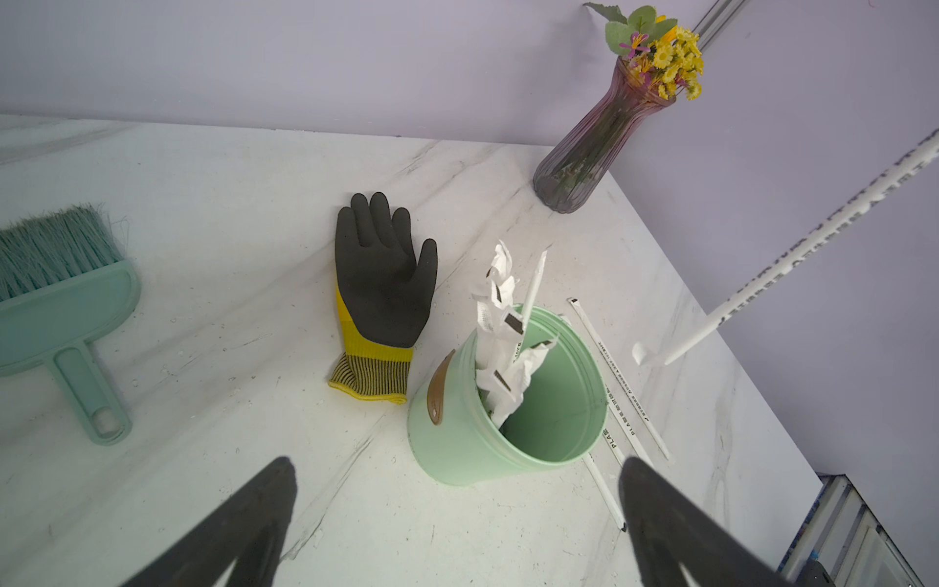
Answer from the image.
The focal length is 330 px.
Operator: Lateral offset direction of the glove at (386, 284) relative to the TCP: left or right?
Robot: Left
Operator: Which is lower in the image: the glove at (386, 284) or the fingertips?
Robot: The fingertips
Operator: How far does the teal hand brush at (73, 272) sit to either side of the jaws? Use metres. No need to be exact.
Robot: Left 0.32 metres
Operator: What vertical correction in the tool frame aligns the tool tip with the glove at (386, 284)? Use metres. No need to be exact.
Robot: Down 0.07 metres
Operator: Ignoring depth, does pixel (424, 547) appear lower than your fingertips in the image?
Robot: Yes
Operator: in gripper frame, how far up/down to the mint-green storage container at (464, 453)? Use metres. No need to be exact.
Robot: Down 0.11 metres
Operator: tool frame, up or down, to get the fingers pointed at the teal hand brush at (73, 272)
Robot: Down
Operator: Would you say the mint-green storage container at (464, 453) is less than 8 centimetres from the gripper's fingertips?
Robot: No
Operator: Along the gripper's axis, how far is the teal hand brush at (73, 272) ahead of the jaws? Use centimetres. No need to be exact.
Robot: 18 centimetres
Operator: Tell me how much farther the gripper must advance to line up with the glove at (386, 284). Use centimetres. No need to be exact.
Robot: 27 centimetres
